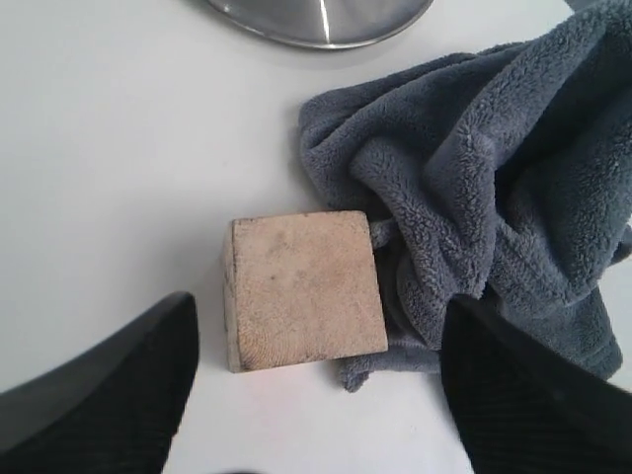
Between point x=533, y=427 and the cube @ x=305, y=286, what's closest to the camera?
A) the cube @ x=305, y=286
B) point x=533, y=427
B
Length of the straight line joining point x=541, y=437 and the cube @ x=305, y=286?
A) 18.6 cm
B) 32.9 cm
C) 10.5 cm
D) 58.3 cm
A
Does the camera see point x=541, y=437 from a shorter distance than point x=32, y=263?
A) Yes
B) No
A
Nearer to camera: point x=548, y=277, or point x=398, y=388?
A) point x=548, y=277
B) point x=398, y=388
A
